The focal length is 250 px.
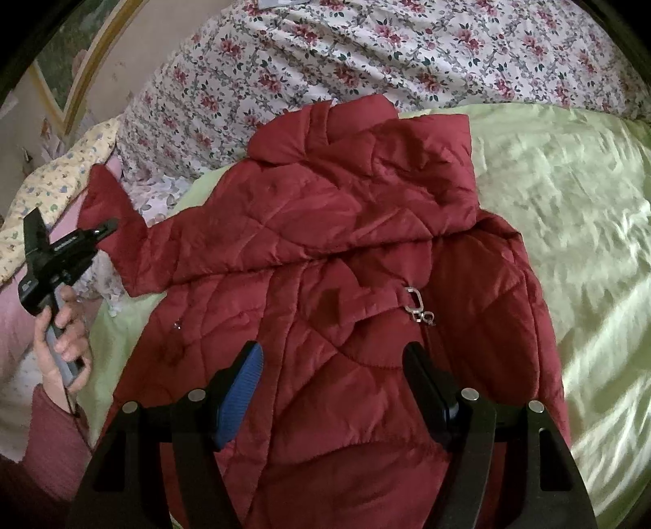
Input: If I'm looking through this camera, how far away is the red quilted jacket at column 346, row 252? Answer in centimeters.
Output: Around 24 centimetres.
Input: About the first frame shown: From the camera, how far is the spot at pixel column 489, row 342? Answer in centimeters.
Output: Around 13 centimetres.
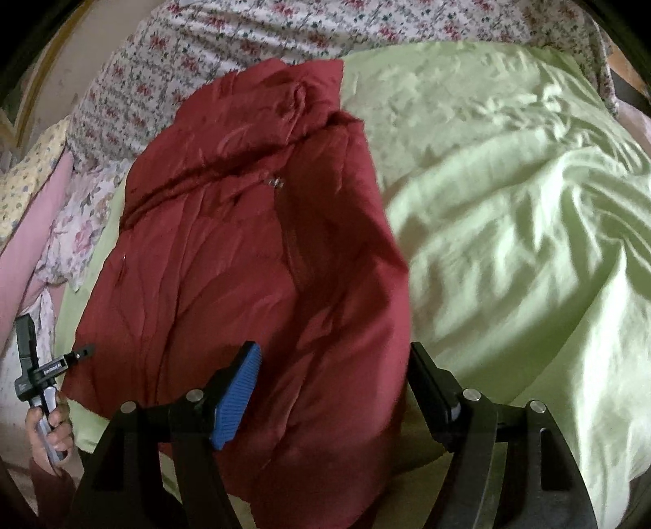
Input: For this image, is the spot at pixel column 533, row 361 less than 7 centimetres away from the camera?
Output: No.
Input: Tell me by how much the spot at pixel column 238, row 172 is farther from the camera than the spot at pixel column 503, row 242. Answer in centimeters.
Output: Around 14 centimetres.
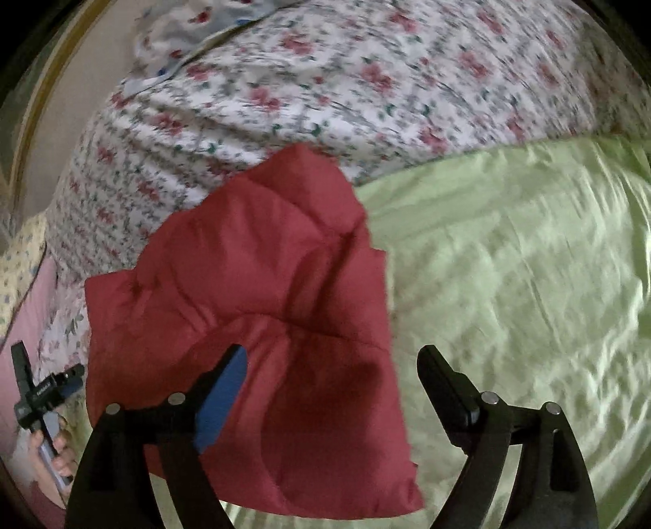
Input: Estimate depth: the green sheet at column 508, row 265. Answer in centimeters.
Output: Around 19 centimetres.
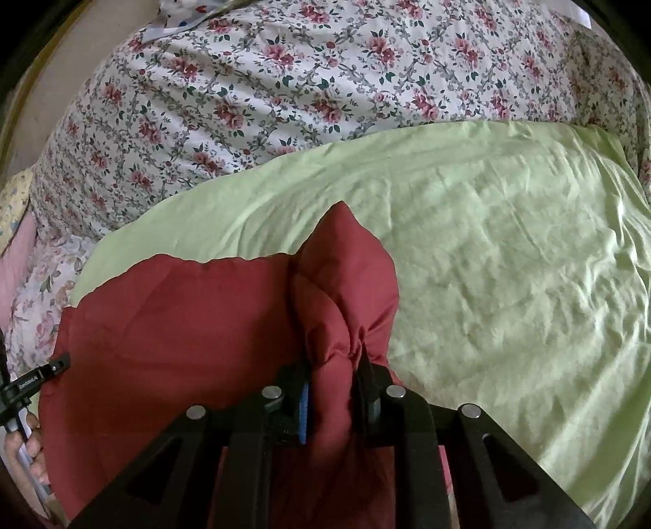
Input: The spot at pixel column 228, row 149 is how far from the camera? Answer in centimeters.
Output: Around 34 centimetres.
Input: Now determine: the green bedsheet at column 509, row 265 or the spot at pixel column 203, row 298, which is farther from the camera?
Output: The green bedsheet at column 509, row 265.
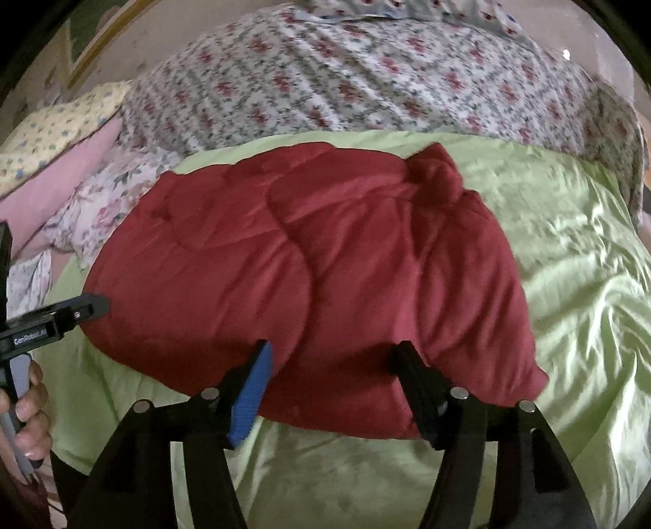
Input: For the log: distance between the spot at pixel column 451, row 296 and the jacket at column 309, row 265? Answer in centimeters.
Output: Around 9 centimetres.
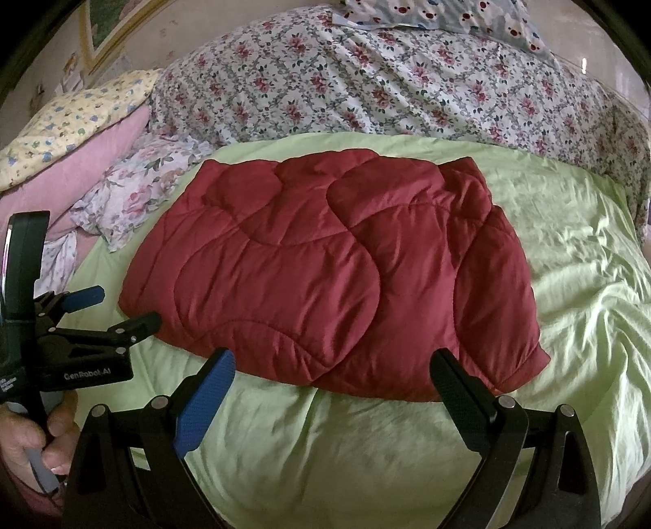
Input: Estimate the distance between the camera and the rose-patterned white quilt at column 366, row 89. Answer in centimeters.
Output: Around 44 centimetres.
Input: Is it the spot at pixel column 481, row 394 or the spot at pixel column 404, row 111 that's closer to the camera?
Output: The spot at pixel column 481, row 394.
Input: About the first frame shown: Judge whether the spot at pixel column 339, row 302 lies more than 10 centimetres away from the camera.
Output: Yes.
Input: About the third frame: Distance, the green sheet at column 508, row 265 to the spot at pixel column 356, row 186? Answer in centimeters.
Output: Around 22 centimetres.
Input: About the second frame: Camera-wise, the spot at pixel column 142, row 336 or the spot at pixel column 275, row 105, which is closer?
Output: The spot at pixel column 142, row 336.
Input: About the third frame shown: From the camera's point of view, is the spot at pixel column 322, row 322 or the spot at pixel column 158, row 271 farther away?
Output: The spot at pixel column 158, row 271.
